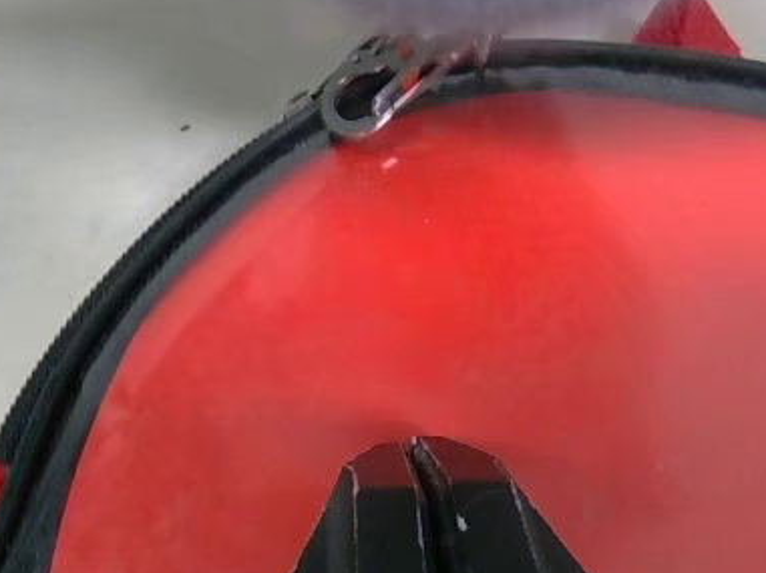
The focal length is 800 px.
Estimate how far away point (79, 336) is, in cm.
11.0
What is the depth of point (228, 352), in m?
0.110
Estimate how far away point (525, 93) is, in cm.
12.6
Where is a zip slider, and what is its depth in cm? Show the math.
Position in the image: (409, 65)
Edge pixels: (322, 116), (449, 39)
Apparent size = √((449 - 322)² + (116 - 39)²) = 149 px
Actual size ≈ 2.5 cm
Depth = focal length · actual size / apparent size = 800 · 2.5 / 149 = 13.4 cm
